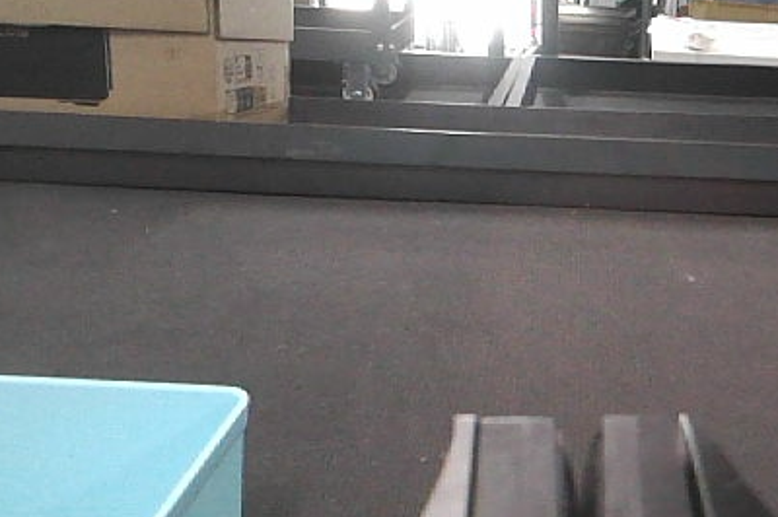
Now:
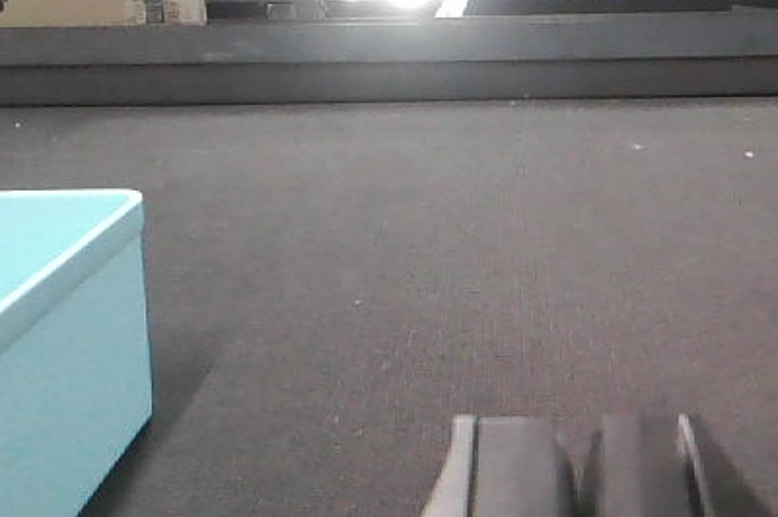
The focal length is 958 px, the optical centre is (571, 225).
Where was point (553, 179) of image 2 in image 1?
[609, 316]
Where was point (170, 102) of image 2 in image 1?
[254, 191]
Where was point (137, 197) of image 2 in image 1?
[246, 396]
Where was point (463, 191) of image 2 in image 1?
[524, 325]
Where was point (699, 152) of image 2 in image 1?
[750, 291]
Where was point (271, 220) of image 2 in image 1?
[346, 349]
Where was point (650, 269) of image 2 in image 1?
hidden
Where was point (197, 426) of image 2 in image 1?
out of view
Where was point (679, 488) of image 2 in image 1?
on the gripper
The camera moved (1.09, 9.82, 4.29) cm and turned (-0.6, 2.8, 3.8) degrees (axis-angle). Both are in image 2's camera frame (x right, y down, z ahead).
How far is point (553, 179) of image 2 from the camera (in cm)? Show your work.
Match in image 1: (609, 316)
Lens distortion: small
With the camera's turn undone = (609, 316) rotated by (0.6, -2.8, -3.8) degrees = (568, 305)
Disparity in y = 305 - 179 = 126 px
Pixels from centre = 305 - 225 = 80 px
Depth = (focal length · move down - pixels from centre · move ahead) / disparity = (958 · 9.82 - 80 · 4.29) / 126 = (9407.56 - 343.2) / 126 = 9064.36 / 126 = 71.9 cm
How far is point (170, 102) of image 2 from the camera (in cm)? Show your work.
Match in image 1: (254, 191)
Lens distortion: small
With the camera's turn undone = (254, 191) rotated by (0.6, -2.8, -3.8) degrees = (199, 203)
Disparity in y = 203 - 102 = 101 px
Pixels from centre = 203 - 225 = -22 px
Depth = (focal length · move down - pixels from centre · move ahead) / disparity = (958 · 9.82 - (-22) · 4.29) / 101 = (9407.56 - (-94.38)) / 101 = 9501.94 / 101 = 94.1 cm
